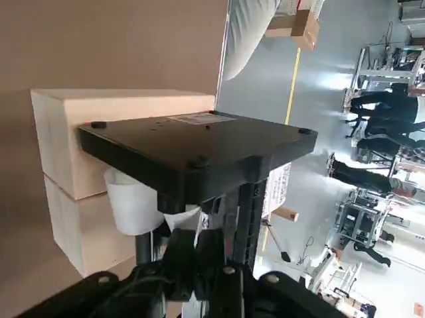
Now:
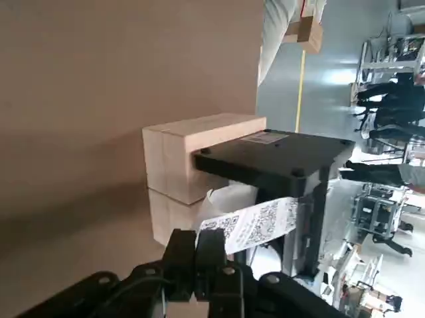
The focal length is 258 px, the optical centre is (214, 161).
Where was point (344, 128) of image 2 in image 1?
[335, 133]
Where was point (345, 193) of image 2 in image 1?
[331, 199]
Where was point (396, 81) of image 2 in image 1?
[390, 91]
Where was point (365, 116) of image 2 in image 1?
[357, 123]
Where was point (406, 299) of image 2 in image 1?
[379, 308]
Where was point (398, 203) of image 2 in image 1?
[381, 212]
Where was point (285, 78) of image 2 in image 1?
[277, 75]
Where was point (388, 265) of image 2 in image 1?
[366, 273]
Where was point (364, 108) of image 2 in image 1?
[357, 115]
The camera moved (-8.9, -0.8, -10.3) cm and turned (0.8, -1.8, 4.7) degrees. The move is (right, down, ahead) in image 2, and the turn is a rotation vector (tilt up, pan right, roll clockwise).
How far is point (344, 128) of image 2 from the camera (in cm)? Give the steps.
Match in image 1: (335, 133)
Lens distortion: small
With the camera's turn undone = (335, 133) rotated by (-0.8, 1.8, -4.7) degrees = (342, 126)
Disparity in x = 342 - 344 = -2 px, too small to triangulate
Estimated depth ≈ 382.1 cm
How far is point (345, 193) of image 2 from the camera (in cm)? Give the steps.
Match in image 1: (331, 199)
Lens distortion: small
With the camera's turn undone = (331, 199) rotated by (-0.8, 1.8, -4.7) degrees = (344, 193)
Disparity in x = 344 - 345 = -1 px, too small to triangulate
Estimated depth ≈ 464.8 cm
